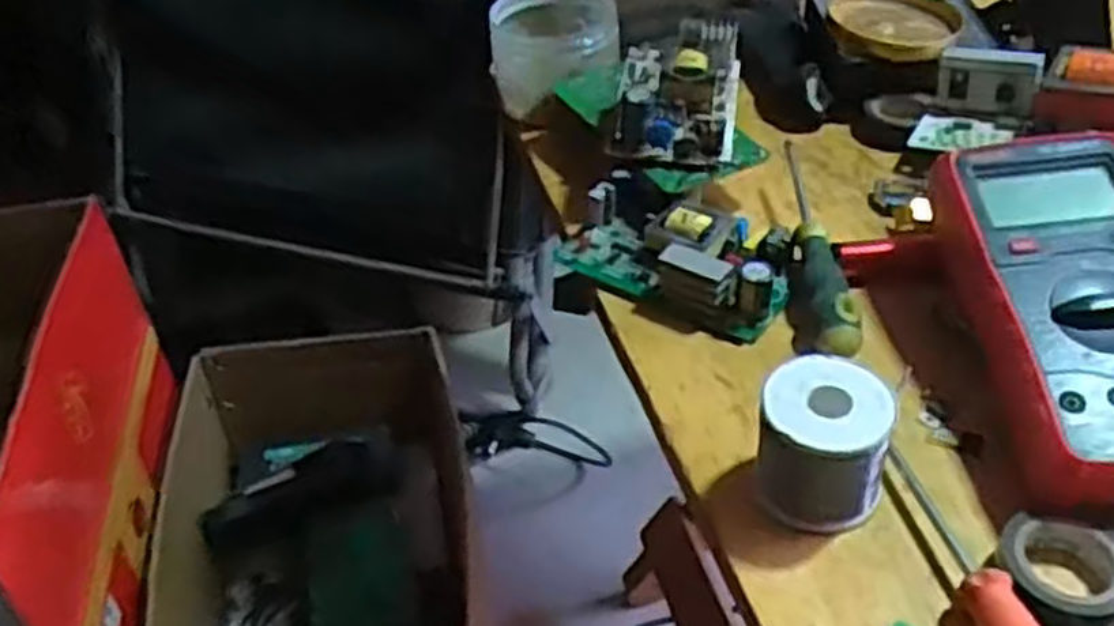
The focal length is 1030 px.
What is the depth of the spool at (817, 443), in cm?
43.0
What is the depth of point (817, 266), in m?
0.532
